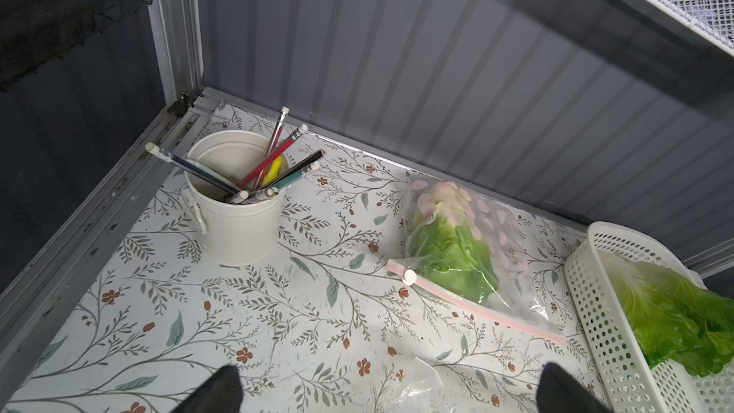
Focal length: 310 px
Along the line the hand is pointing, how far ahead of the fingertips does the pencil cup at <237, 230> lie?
about 19.9 cm

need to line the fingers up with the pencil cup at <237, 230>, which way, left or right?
left

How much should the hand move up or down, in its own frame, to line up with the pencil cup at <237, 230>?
down 6.9 cm

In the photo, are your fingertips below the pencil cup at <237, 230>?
yes

